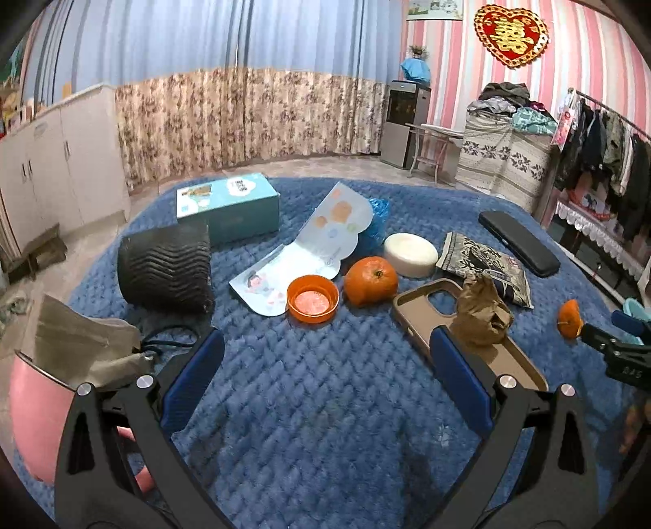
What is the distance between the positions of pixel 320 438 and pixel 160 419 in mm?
95

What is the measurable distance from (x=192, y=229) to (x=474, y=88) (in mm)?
2869

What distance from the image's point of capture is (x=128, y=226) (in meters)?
0.26

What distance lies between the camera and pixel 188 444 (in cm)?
9.5

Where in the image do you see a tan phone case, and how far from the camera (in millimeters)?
[512, 362], 149 millimeters

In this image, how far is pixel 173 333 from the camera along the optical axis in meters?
0.15

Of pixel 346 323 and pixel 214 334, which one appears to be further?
pixel 346 323

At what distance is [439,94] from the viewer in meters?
2.15

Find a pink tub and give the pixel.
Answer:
[28,415]

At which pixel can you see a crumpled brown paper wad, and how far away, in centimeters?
(482, 311), 15.2 centimeters

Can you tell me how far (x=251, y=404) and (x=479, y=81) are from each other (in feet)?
9.62

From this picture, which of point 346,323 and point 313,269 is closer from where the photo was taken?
point 346,323

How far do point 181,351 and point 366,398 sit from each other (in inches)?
4.99

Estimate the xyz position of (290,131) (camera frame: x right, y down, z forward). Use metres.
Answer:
(-0.351, -1.274, 2.271)

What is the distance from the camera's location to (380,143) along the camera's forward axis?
9.244 ft

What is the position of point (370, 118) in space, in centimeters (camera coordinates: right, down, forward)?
(52.4, -163.1, 257.4)

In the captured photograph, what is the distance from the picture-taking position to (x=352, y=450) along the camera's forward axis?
4.30 inches

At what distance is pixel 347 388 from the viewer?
14.1 centimetres

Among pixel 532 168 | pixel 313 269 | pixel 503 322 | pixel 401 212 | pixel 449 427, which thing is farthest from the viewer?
pixel 532 168

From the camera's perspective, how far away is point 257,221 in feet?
0.83
